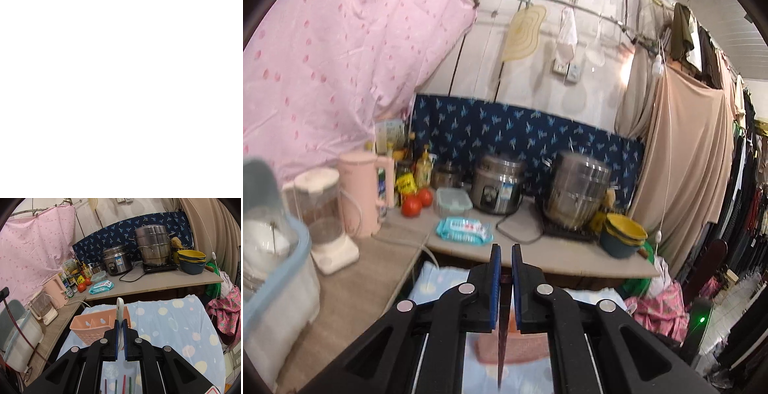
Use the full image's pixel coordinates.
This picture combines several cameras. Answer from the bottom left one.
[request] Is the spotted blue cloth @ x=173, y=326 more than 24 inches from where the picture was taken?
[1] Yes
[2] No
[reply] 2
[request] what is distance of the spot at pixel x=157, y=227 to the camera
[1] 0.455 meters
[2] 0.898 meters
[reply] 1
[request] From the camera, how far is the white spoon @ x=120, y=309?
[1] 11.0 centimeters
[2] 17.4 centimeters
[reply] 1
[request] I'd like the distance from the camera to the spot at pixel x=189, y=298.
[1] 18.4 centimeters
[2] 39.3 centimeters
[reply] 2
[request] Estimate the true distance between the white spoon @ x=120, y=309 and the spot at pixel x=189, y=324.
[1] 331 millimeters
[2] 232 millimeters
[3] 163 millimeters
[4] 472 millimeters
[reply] 1
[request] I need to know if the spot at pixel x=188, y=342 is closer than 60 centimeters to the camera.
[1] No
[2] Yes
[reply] 2
